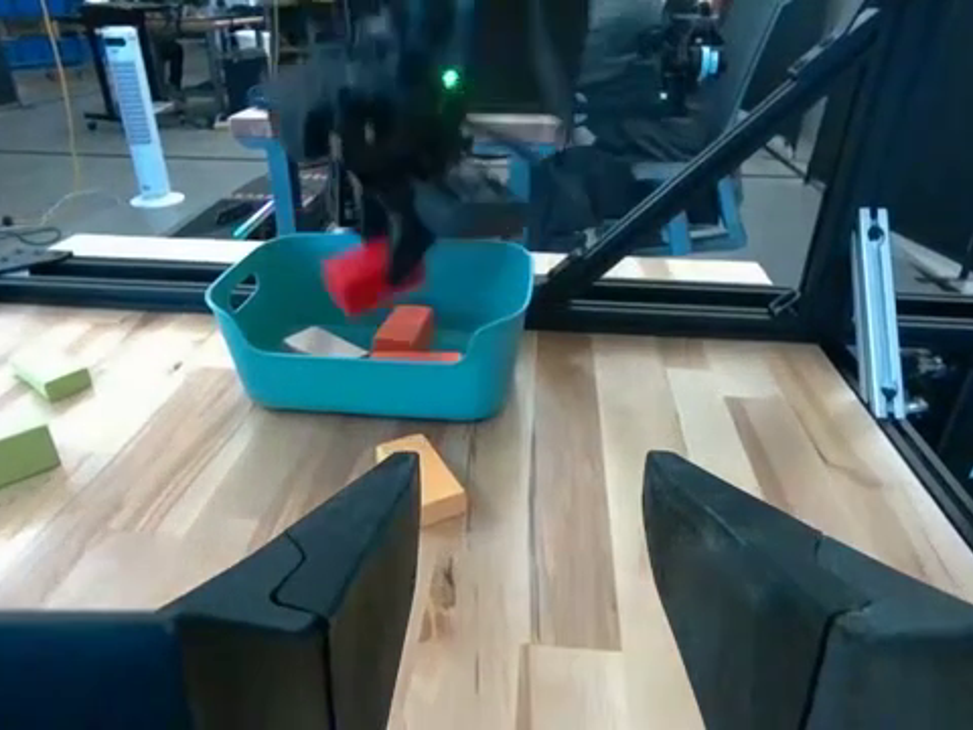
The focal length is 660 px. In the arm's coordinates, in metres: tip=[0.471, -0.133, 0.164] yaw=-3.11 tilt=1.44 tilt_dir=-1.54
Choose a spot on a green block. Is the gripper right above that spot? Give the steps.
Green block: at (9, 459)
Spot straight below the gripper: below the image
Gap right in the image ≈ -0.274 m
Gap up in the image ≈ 0.214 m
Image right, in the arm's axes = (cos(yaw), sin(yaw)) = (cos(-3.11), sin(-3.11)) = (-1.000, -0.032)
Image up, in the arm's axes = (-sin(yaw), cos(yaw)) = (0.032, -1.000)
Move = gap right · image right + gap up · image up = -0.274 · (-1.000, -0.032) + 0.214 · (0.032, -1.000) = (0.281, -0.205) m
Goal = tip + move = (0.471, -0.133) + (0.281, -0.205) = (0.752, -0.338) m
Length of the move = √(0.281² + (-0.205)²) = 0.348 m
Lined up (within 0.02 m)? 0.348 ≥ 0.02, so no
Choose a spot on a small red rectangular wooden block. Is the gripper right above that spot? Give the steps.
Small red rectangular wooden block: at (404, 335)
Spot straight below the gripper: below the image
Gap right in the image ≈ -0.063 m
Gap up in the image ≈ 0.340 m
Image right, in the arm's axes = (cos(yaw), sin(yaw)) = (cos(-3.11), sin(-3.11)) = (-1.000, -0.032)
Image up, in the arm's axes = (-sin(yaw), cos(yaw)) = (0.032, -1.000)
Move = gap right · image right + gap up · image up = -0.063 · (-1.000, -0.032) + 0.340 · (0.032, -1.000) = (0.074, -0.338) m
Goal = tip + move = (0.471, -0.133) + (0.074, -0.338) = (0.545, -0.471) m
Length of the move = √(0.074² + (-0.338)²) = 0.346 m
Lined up (within 0.02 m)? 0.346 ≥ 0.02, so no
